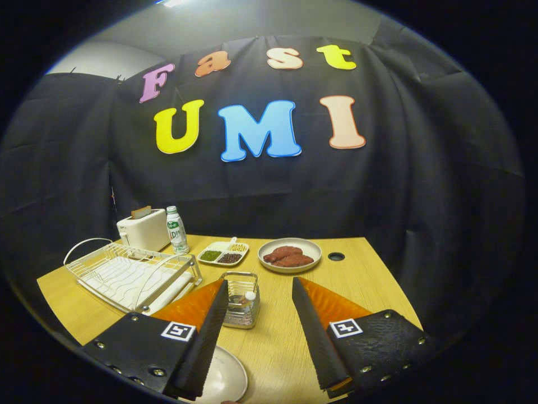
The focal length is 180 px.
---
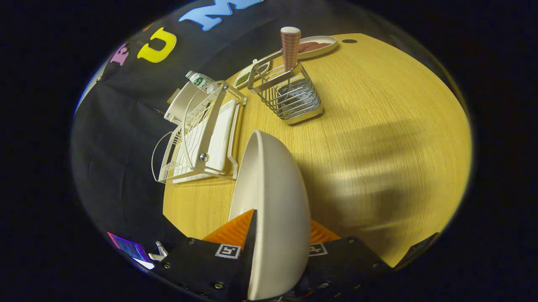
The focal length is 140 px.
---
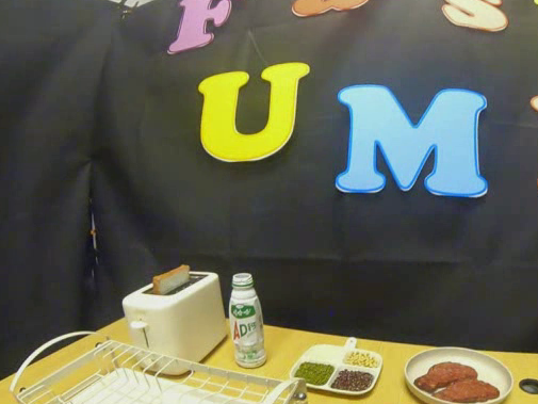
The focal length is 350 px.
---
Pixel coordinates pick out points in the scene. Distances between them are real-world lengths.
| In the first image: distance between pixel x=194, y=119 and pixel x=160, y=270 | 72.6 cm |
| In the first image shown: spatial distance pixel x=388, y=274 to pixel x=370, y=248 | 17.3 cm |
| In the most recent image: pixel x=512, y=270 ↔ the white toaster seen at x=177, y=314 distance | 69.2 cm |
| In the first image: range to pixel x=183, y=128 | 73.3 cm |
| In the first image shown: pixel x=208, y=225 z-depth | 81.2 cm |
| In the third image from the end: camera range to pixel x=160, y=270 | 43.9 cm |
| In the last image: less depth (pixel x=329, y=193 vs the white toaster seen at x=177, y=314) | The white toaster seen at x=177, y=314 |
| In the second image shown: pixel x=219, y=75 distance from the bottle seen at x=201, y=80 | 26.8 cm |
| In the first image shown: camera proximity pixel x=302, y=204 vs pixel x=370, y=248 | Pixel x=370, y=248 |
